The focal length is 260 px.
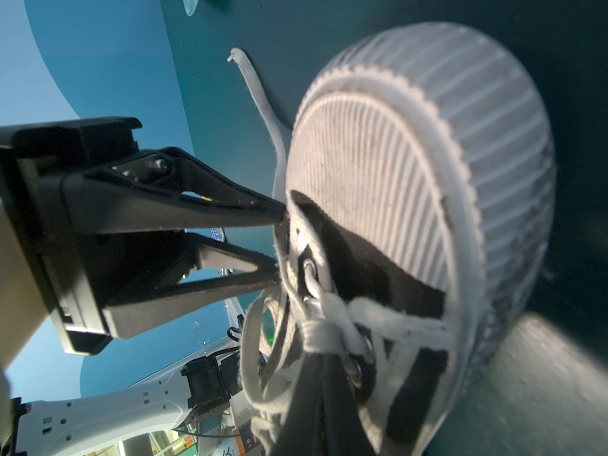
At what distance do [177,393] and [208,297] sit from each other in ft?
1.388

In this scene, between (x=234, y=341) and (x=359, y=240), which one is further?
(x=234, y=341)

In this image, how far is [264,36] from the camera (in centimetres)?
16.6

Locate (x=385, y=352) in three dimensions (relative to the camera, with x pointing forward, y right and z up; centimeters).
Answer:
(7.2, 2.3, -3.2)

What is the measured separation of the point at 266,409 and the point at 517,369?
8.9 centimetres

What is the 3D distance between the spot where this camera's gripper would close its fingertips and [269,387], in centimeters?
2.5

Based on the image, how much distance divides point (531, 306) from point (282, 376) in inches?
3.52

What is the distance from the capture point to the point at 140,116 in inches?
21.17

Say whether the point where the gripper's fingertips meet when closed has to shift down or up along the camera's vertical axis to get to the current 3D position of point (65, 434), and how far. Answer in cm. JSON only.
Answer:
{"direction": "down", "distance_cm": 18.7}

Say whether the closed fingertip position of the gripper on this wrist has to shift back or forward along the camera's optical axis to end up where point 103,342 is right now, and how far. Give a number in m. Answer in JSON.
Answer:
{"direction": "forward", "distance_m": 0.026}

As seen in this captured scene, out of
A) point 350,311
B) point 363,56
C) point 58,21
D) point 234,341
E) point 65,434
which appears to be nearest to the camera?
point 363,56

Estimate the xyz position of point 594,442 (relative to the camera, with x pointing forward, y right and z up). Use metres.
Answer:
(0.073, 0.082, -0.057)

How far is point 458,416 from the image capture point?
115mm

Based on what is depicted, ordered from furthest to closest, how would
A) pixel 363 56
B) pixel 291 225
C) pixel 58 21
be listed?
pixel 58 21
pixel 291 225
pixel 363 56

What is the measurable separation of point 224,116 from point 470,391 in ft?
1.016

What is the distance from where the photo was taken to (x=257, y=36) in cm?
17.5

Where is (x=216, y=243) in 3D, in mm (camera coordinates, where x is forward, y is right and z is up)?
(146, -48, -7)

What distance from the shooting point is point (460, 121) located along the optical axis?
46 millimetres

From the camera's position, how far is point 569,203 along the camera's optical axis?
61 millimetres

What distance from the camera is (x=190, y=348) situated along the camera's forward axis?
856 mm

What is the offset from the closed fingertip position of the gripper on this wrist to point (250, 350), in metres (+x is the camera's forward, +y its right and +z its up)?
(0.019, -0.027, -0.006)

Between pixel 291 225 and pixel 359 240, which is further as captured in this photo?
pixel 291 225

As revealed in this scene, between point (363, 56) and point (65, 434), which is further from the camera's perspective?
point (65, 434)

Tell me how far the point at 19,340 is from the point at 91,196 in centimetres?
6.4

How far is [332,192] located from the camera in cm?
8.0

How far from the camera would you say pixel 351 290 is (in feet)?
0.275

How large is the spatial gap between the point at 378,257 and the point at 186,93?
0.520 metres
